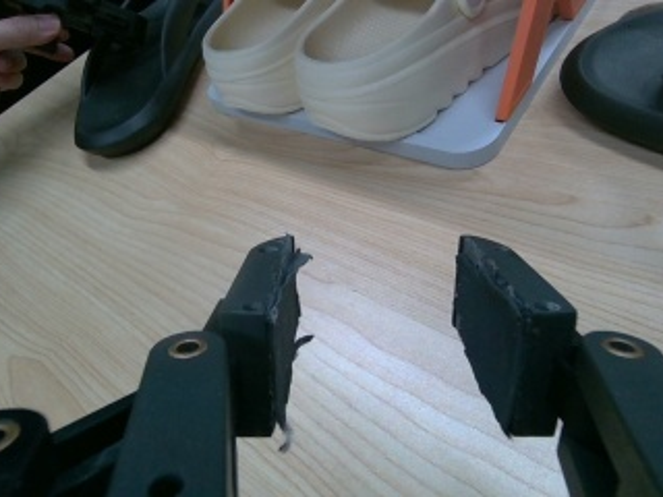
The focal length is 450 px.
depth of point 88,222 (centimetres) = 32.4
point 508,172 depth from viewpoint (centimetres) = 24.2
depth to point 255,375 (centimetres) = 7.6
depth to point 506,96 (centimetres) = 24.2
point 583,228 depth value (centimetres) = 21.0
